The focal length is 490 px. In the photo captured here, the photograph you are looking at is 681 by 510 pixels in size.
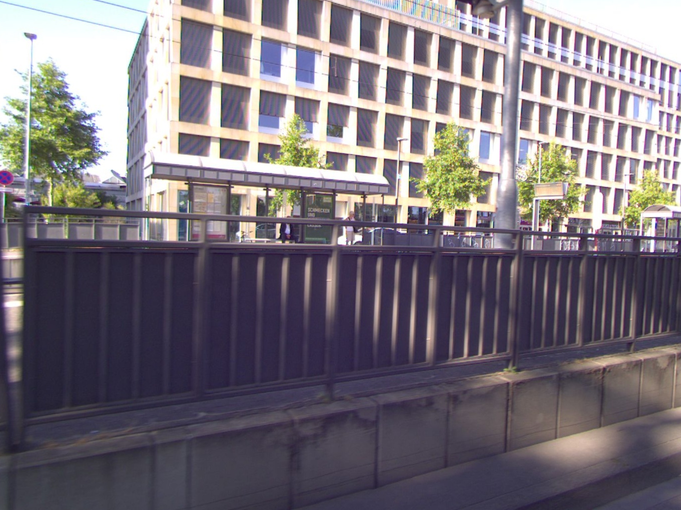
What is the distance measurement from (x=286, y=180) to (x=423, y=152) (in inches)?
919

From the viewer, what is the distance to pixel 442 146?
1444 inches

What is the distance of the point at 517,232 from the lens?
3.20 metres

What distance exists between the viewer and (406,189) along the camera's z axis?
4325 cm

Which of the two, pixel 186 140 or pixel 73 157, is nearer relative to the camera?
pixel 73 157

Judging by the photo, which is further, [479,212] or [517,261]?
[479,212]

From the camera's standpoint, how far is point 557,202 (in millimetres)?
42424

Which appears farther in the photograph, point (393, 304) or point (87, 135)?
point (87, 135)

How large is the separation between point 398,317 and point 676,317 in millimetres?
3162

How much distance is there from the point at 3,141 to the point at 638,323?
2577cm

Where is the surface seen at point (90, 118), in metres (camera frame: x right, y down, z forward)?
(-12.57, -6.65, 25.30)

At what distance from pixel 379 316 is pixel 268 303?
72 centimetres

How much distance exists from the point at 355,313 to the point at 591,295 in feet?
7.09

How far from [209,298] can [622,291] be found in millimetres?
3378

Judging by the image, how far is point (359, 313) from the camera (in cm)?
277

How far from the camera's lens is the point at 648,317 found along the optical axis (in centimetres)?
426

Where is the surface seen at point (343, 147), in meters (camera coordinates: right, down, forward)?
(0.31, -8.32, 39.65)

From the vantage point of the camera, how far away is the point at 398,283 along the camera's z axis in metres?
2.90

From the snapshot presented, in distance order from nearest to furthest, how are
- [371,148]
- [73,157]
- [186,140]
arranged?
[73,157] → [186,140] → [371,148]

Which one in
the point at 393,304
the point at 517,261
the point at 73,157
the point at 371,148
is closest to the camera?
the point at 393,304

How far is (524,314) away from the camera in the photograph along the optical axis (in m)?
3.43

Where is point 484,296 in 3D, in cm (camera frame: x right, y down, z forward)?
(97, 27, 324)

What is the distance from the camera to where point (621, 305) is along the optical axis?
13.1 ft
